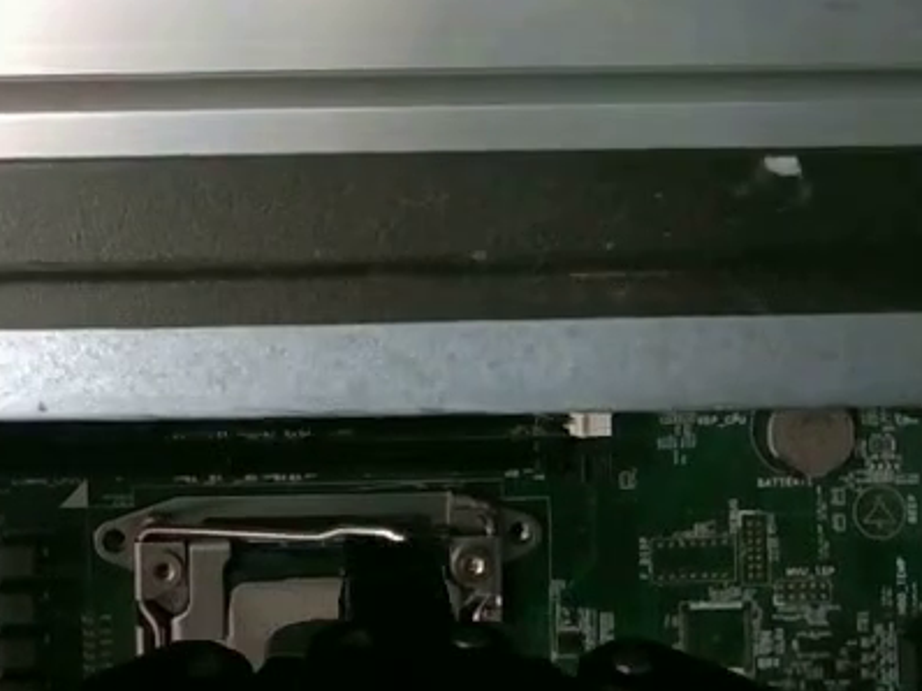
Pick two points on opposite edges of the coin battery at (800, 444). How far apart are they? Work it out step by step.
True size ≈ 2.0 cm
Opposite edges: (767, 444), (853, 444)
Size in the image = 853 - 767 = 86 px
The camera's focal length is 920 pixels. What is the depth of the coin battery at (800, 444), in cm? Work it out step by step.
Distance = focal length × true size / size in the image = 920 × 2.0 / 86 = 21.4 cm
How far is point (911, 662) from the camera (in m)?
0.212
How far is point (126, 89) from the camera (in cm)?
24.3
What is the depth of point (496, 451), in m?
0.212
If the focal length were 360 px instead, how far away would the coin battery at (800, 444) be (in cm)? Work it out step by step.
Distance = focal length × true size / size in the image = 360 × 2.0 / 86 = 8.4 cm
